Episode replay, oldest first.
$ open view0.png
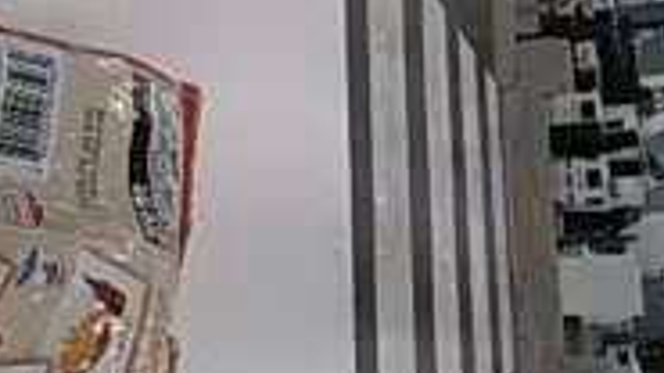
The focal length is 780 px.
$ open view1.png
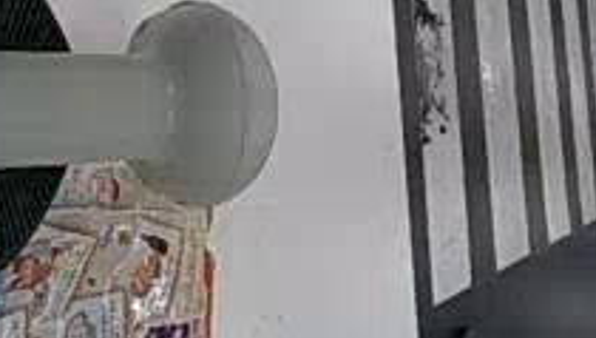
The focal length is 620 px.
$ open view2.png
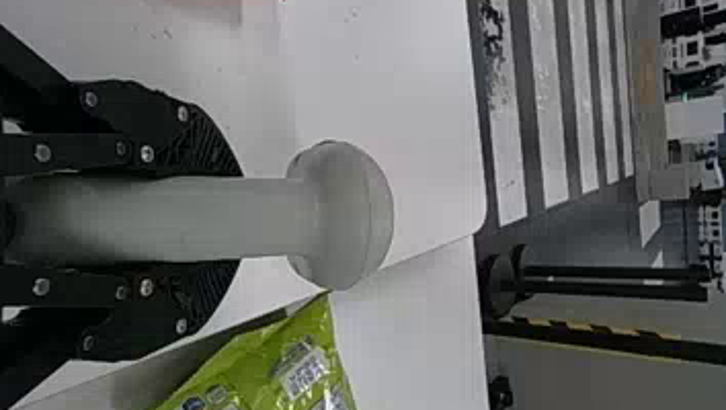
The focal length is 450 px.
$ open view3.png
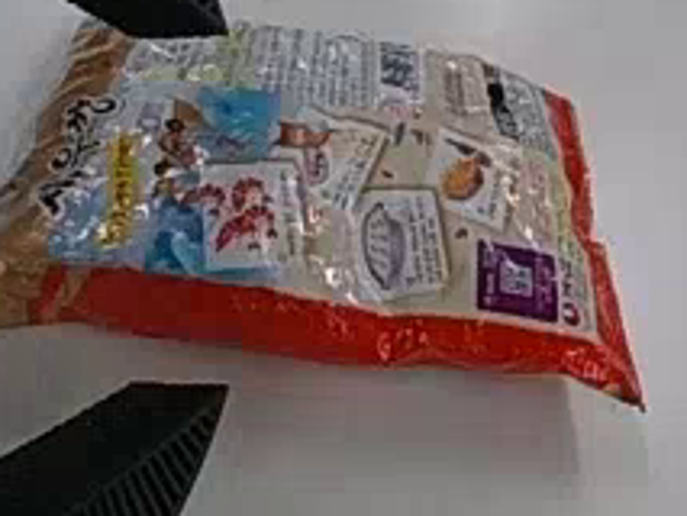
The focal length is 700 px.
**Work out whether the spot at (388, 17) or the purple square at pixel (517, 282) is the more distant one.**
The spot at (388, 17)

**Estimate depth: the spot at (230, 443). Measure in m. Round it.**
0.2 meters

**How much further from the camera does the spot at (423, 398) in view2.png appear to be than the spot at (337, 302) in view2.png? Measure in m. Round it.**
0.1 meters

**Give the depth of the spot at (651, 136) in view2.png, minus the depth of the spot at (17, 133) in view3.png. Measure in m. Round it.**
5.6 meters

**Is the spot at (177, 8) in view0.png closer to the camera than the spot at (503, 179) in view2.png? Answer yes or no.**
Yes

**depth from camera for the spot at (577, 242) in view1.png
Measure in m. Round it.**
4.4 meters

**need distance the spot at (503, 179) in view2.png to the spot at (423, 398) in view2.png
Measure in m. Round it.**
2.1 meters

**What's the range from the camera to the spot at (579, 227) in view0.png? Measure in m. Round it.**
9.9 meters

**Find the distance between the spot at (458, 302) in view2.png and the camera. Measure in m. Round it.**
0.6 meters

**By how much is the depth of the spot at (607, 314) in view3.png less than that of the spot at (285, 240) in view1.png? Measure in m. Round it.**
0.2 meters

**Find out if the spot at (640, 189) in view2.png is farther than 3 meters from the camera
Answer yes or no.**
Yes

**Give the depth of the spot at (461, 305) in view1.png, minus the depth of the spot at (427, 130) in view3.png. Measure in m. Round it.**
2.4 meters

